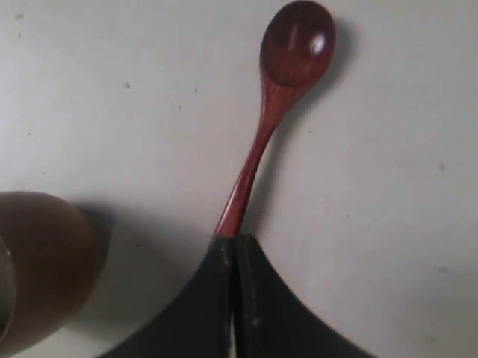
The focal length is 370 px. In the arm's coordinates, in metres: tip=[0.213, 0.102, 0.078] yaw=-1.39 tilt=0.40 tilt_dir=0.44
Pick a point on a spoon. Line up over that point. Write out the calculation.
Spoon: pixel (299, 36)
Going straight down, the gripper lands at: (250, 224)
Offset right in the image ≈ 0.026 m
Offset up in the image ≈ 0.105 m
Image right, in the arm's axes = (cos(yaw), sin(yaw)) = (cos(-1.39), sin(-1.39)) = (0.180, -0.984)
Image up, in the arm's axes = (-sin(yaw), cos(yaw)) = (0.984, 0.180)
Move = offset right × image right + offset up × image up = 0.026 × (0.180, -0.984) + 0.105 × (0.984, 0.180) = (0.108, -0.007) m
New position = tip + move = (0.213, 0.102) + (0.108, -0.007) = (0.321, 0.095) m
Distance to move = √(0.108² + (-0.007)²) = 0.108 m
Lined up before the move (within 0.02 m)? 0.108 ≥ 0.02, so no
